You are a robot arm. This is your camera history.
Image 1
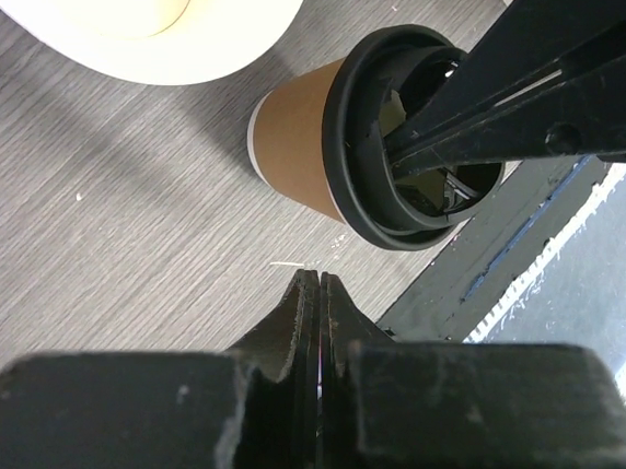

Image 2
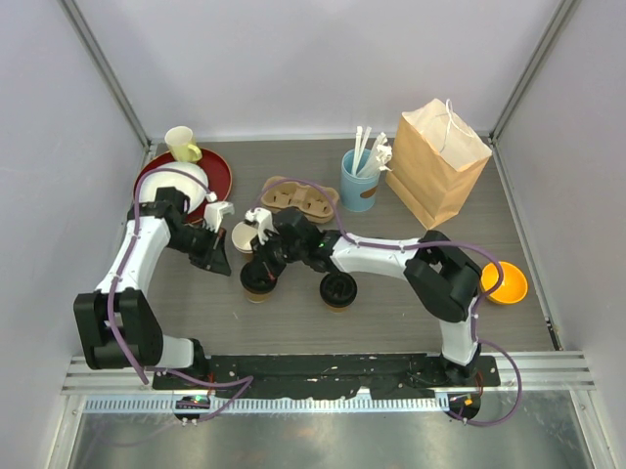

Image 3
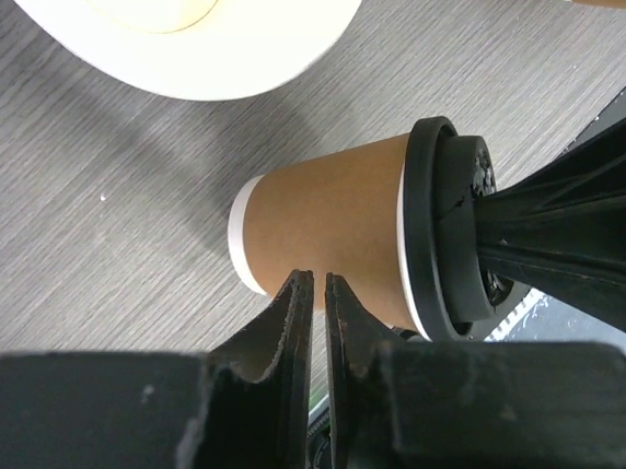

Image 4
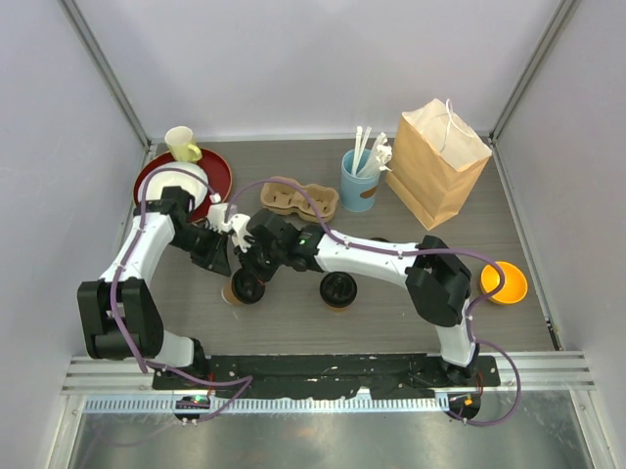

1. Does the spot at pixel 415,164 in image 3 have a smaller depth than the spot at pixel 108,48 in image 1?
No.
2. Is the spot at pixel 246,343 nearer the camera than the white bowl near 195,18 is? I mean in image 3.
Yes.
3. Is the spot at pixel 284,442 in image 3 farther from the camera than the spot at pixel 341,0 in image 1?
No.
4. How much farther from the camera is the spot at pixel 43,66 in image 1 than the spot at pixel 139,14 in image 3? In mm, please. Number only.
25
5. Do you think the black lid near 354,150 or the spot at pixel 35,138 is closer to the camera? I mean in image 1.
black lid near 354,150
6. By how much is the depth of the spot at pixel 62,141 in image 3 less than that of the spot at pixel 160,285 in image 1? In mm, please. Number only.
61
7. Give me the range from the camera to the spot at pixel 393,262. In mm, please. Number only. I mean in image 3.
137
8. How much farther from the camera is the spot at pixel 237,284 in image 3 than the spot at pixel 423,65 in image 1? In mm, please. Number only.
110
